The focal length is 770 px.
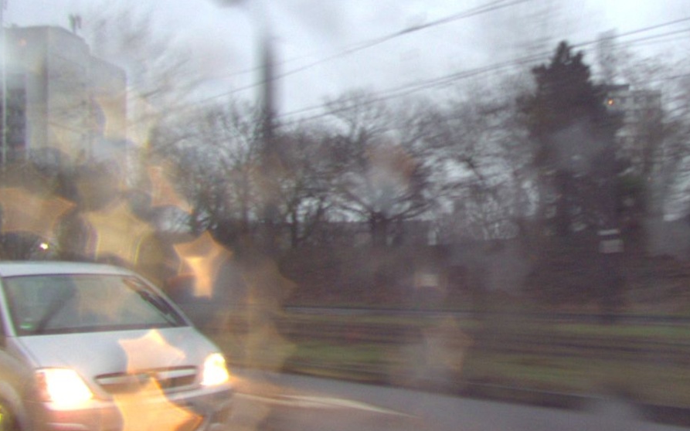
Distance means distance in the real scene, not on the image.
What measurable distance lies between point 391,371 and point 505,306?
27720mm

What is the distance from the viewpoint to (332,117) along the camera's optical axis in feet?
148

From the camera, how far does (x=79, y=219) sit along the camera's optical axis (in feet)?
157

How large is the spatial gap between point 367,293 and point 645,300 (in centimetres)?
1836

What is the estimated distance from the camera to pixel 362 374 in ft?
34.9

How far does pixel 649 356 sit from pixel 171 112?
38.0 feet

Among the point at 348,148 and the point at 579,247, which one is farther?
the point at 348,148

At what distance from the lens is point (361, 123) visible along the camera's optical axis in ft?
156

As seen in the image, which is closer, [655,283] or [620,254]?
[655,283]

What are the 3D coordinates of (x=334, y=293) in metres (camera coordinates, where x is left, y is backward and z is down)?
(0.52, -48.30, 4.73)

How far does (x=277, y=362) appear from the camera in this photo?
12581 mm

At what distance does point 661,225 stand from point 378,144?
52.6 ft

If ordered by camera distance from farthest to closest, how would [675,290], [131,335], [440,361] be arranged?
1. [675,290]
2. [440,361]
3. [131,335]

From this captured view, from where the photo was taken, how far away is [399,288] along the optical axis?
4539cm

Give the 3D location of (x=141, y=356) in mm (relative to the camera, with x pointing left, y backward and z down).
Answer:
(1763, -7141, 1222)

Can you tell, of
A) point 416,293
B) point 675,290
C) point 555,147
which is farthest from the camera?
point 416,293

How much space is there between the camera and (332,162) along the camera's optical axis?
44168mm

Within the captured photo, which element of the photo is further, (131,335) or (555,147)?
(555,147)

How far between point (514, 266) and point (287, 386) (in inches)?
1279

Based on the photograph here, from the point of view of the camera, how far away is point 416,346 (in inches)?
601

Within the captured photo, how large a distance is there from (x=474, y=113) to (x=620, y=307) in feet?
42.0

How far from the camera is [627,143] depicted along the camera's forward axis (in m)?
40.1

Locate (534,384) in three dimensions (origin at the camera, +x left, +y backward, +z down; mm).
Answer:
(-2184, -8632, 1901)
